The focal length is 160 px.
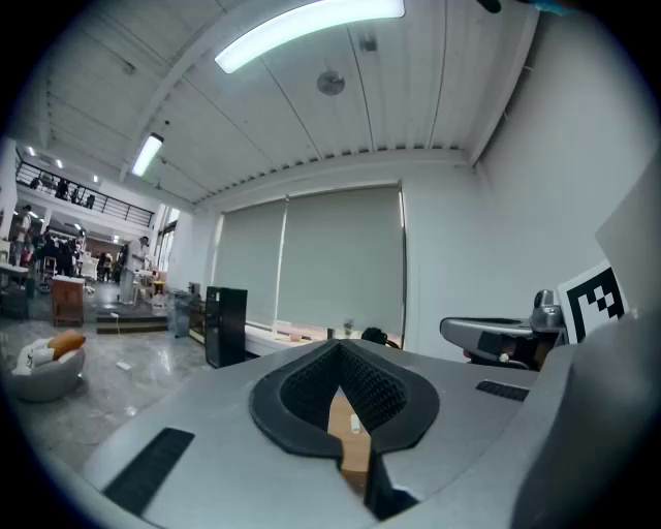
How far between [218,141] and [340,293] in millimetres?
2541

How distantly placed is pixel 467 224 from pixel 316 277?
6.299ft

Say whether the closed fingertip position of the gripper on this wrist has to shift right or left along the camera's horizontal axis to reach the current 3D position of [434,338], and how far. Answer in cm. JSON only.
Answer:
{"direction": "right", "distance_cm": 100.4}

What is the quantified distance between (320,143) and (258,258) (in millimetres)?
1922

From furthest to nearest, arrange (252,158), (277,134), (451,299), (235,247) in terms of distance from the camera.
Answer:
(235,247) → (252,158) → (277,134) → (451,299)

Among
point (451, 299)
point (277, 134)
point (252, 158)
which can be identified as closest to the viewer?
point (451, 299)

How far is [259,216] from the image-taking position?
252.4 centimetres

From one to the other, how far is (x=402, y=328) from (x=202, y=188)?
4.162 meters

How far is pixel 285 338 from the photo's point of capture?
6.557ft

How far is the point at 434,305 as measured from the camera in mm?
1403

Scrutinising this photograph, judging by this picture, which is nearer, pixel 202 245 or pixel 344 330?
pixel 344 330

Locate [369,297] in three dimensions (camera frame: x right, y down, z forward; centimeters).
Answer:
(40.9, 39.7, 180.9)

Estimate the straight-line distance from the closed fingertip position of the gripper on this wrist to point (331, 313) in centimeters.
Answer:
189.6

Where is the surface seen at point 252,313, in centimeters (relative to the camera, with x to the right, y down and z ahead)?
(-133.2, 80.8, 229.3)

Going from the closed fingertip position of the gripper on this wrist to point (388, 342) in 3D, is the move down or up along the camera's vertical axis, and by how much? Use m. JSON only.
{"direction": "down", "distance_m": 0.803}

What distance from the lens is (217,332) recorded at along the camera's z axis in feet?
4.900

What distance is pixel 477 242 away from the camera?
4.376 ft

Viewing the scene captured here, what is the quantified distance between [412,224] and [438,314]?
3.247 ft

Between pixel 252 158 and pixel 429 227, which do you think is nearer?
pixel 429 227

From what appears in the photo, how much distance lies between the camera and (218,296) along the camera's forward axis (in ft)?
5.115

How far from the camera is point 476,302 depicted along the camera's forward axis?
49.62 inches

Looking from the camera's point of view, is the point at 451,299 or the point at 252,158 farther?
the point at 252,158

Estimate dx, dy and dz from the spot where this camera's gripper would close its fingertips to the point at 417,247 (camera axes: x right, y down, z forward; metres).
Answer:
(0.871, -0.227, 1.428)

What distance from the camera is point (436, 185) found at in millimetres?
1548

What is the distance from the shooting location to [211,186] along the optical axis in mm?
2382

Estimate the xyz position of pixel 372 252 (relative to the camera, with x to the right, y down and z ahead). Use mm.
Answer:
(457, -137, 1870)

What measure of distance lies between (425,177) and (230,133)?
2.418 meters
